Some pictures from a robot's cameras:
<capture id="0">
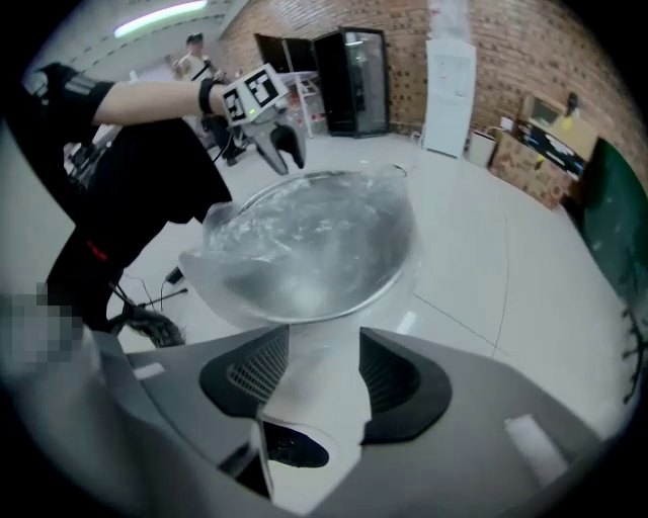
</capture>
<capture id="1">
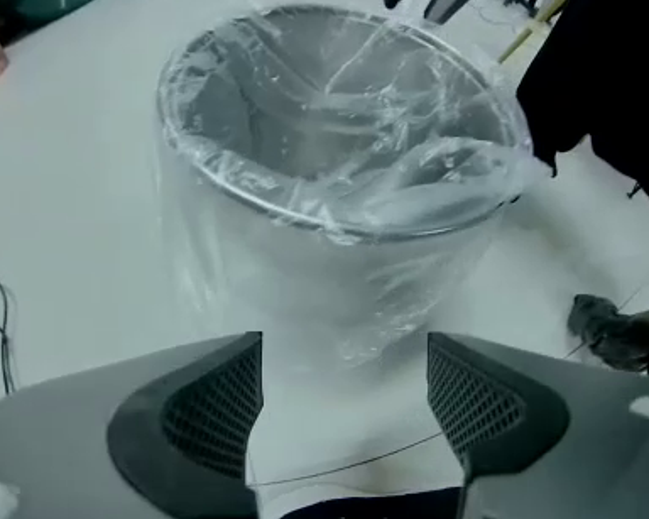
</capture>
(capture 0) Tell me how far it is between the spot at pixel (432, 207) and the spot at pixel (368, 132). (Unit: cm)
127.1 centimeters

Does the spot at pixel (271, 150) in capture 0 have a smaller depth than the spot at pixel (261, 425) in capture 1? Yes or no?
Yes

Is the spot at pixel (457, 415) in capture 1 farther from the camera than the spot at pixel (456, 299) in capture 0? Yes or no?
No

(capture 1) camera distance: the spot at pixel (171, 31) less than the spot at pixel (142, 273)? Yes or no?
No

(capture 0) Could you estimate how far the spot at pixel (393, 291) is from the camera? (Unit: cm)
41.0 centimeters

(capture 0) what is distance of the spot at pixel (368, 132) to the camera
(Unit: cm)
128.7 centimeters

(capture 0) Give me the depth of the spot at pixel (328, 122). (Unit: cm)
140.5 centimeters

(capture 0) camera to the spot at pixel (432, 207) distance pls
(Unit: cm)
57.5 centimeters

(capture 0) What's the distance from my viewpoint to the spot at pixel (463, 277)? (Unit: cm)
38.2 centimeters

